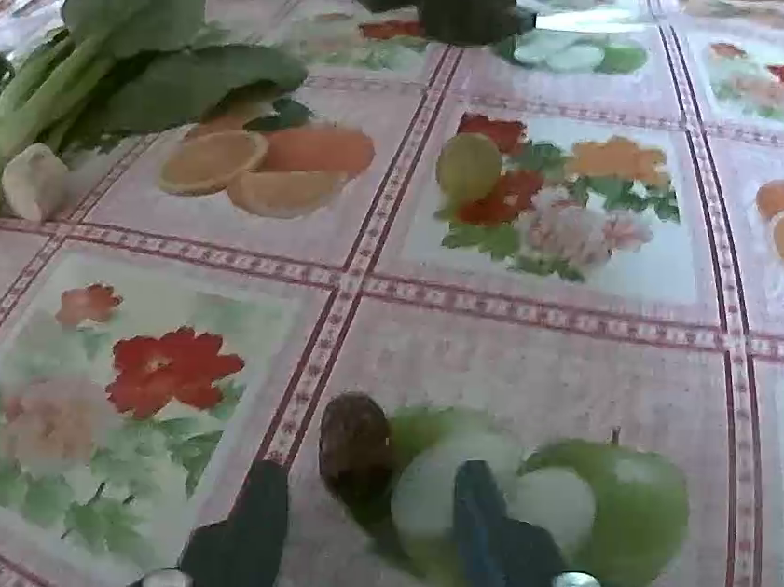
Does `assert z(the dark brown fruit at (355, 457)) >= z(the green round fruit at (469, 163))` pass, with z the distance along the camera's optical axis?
no
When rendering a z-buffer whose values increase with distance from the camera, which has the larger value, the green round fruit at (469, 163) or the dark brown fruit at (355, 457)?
the green round fruit
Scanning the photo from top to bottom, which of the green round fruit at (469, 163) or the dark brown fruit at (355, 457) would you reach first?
the green round fruit
